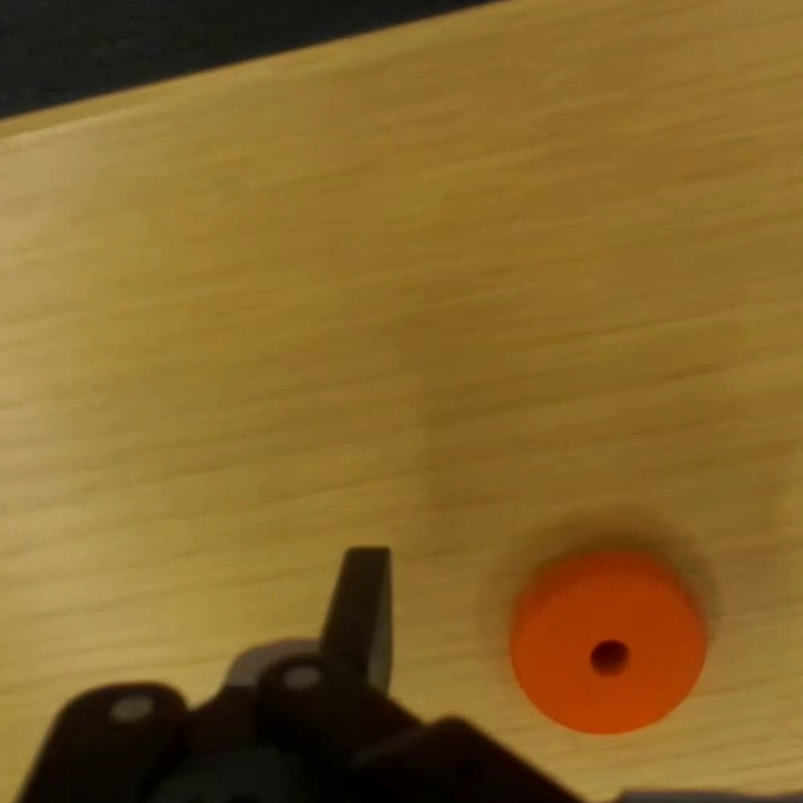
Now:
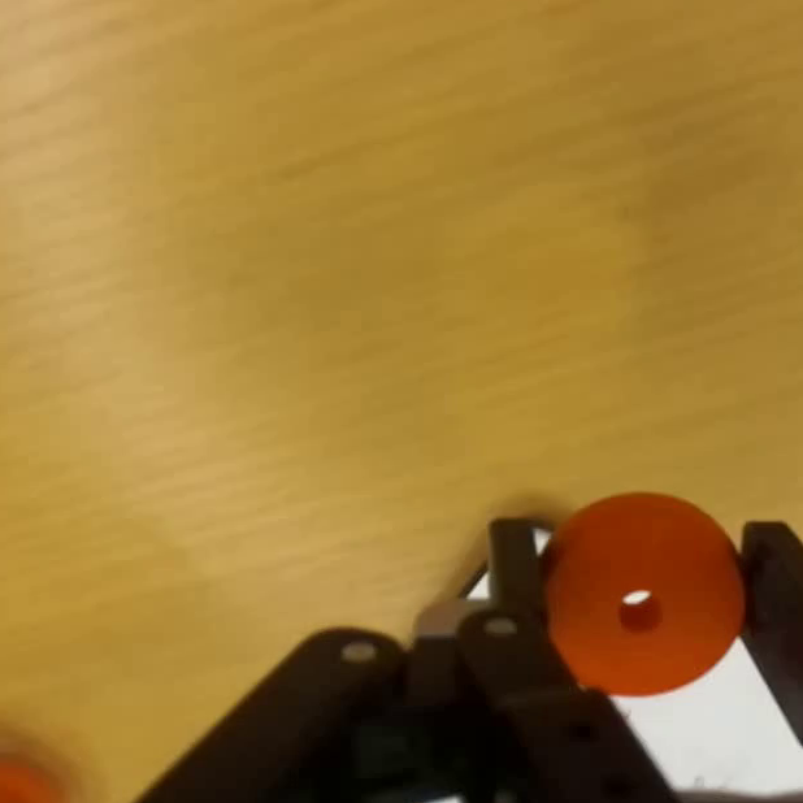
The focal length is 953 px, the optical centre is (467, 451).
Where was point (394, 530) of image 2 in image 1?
out of view
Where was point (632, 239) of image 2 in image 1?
hidden
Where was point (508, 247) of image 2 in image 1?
hidden
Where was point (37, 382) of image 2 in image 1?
out of view
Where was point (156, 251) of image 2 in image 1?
out of view
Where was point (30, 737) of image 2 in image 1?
out of view
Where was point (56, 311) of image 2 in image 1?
out of view
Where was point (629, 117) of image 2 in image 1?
hidden
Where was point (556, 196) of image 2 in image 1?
hidden
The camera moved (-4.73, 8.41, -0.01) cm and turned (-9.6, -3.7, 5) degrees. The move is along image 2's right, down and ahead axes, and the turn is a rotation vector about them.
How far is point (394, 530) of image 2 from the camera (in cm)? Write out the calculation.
In image 1: out of view, so can't triangulate
Estimated depth ≈ 25.3 cm
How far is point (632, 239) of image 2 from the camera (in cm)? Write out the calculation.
In image 1: hidden, so can't triangulate
Estimated depth ≈ 21.4 cm
